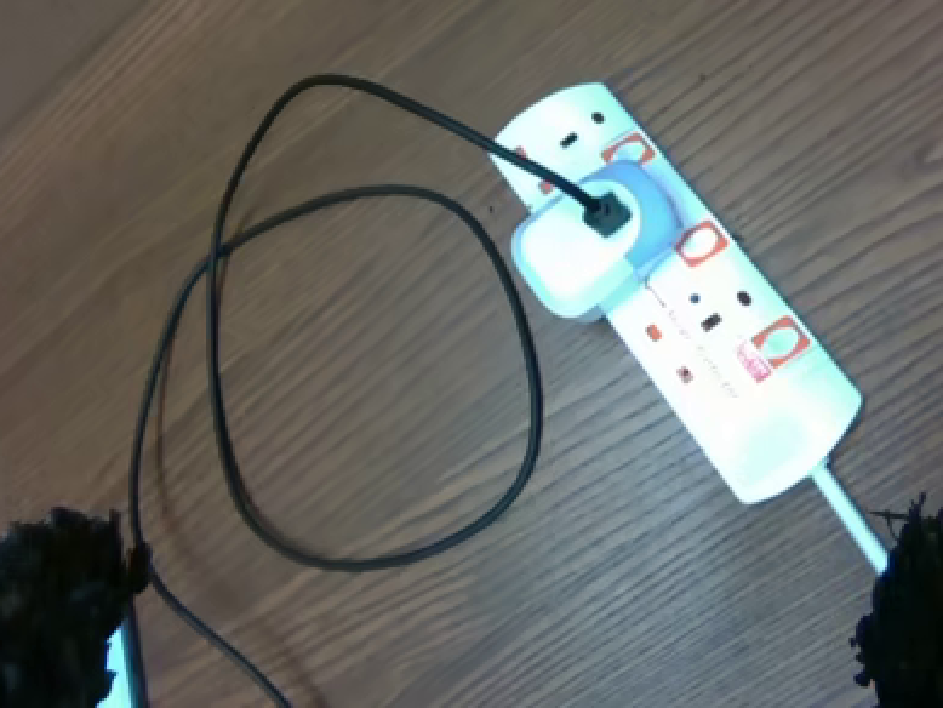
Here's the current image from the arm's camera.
how far sideways is the white adapter near <762, 394> from the tool tip
Approximately 0.103 m right.
Give the along-axis distance from the fingertip plane to the white adapter near <762, 394>.
Roughly 0.202 m ahead of the tips.
